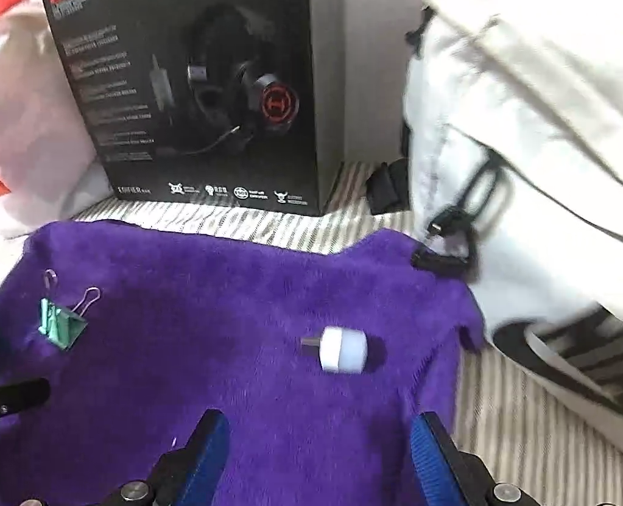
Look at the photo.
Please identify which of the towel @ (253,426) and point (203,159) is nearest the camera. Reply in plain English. That's the towel @ (253,426).
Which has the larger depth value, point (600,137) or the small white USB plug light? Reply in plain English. The small white USB plug light is further.
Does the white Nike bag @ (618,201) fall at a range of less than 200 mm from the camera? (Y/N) Y
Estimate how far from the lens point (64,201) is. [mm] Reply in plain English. 315 mm.
